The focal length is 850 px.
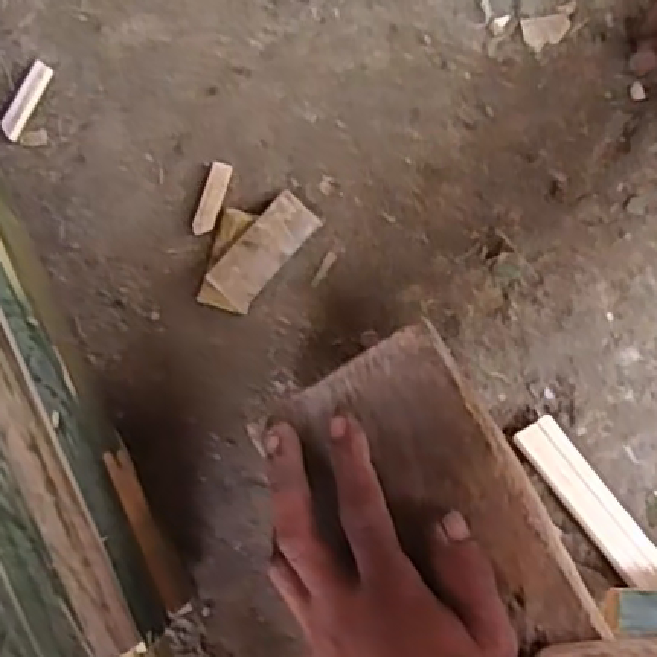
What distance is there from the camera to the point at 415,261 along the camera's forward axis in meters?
0.511

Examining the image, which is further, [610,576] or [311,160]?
[311,160]

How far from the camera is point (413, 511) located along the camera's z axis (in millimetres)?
380

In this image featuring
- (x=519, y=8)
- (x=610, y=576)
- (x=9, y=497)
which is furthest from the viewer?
(x=519, y=8)

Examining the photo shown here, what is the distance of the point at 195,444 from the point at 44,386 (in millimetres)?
129

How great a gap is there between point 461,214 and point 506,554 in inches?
8.66

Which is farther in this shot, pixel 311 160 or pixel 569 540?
pixel 311 160

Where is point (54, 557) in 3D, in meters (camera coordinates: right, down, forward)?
(-0.114, 0.095, 0.344)

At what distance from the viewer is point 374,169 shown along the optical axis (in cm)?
52.8

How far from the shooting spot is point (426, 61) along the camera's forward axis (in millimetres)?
528

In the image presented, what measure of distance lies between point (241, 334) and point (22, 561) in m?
0.234

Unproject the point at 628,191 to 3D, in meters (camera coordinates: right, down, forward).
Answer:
(0.174, -0.079, 0.502)

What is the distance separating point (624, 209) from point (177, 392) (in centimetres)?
28.8

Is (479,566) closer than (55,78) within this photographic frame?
Yes

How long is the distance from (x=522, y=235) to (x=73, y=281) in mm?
277

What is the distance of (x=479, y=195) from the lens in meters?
0.517

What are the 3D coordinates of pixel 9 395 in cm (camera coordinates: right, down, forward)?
(-14.4, 3.1, 38.0)

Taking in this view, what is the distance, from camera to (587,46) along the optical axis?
518 millimetres

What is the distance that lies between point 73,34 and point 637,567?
1.568 ft

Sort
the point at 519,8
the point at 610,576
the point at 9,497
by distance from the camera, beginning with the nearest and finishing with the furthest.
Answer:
the point at 9,497
the point at 610,576
the point at 519,8

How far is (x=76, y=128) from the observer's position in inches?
22.03

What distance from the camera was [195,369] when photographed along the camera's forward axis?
52.7cm

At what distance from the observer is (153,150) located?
0.550 m
